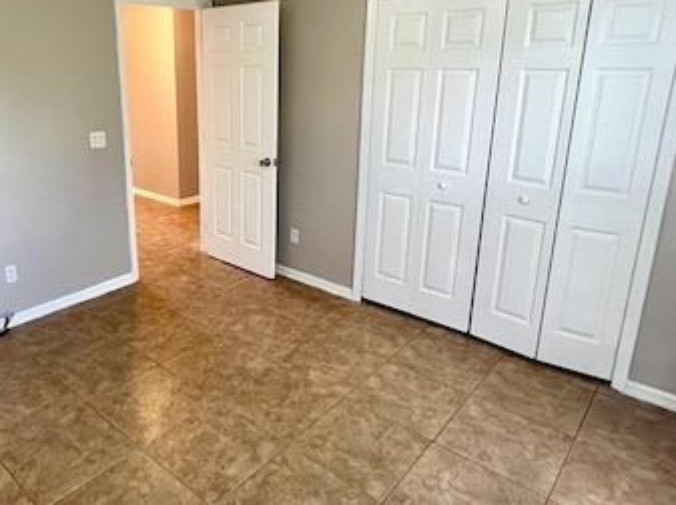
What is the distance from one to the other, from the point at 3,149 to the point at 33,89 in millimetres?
403

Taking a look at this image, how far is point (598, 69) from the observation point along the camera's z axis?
258cm

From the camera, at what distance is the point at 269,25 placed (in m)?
3.30

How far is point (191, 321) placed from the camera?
324 cm

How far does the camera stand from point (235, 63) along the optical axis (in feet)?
11.6

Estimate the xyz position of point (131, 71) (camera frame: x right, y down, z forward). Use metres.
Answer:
(-2.44, -2.13, 5.44)

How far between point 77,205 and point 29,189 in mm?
349

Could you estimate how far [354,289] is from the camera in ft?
12.1

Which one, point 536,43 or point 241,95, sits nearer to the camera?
point 536,43

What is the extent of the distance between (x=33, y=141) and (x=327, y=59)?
6.43ft

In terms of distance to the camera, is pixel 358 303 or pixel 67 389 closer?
pixel 67 389

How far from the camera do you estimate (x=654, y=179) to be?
8.55ft

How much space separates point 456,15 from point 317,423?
7.35ft

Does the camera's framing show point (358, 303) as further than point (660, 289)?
Yes

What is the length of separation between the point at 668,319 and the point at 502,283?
73 cm

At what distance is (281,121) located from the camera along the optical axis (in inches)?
144

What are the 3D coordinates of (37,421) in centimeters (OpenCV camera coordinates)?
(-142, 79, 224)

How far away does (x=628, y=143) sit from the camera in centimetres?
261

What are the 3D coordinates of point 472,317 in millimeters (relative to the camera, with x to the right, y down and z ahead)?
(743, 362, 3314)

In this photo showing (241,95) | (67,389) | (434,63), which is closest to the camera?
(67,389)

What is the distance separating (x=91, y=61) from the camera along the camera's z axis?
2935 millimetres

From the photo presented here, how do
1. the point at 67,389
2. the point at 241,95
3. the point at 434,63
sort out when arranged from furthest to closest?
the point at 241,95 → the point at 434,63 → the point at 67,389

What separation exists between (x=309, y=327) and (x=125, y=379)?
46.3 inches
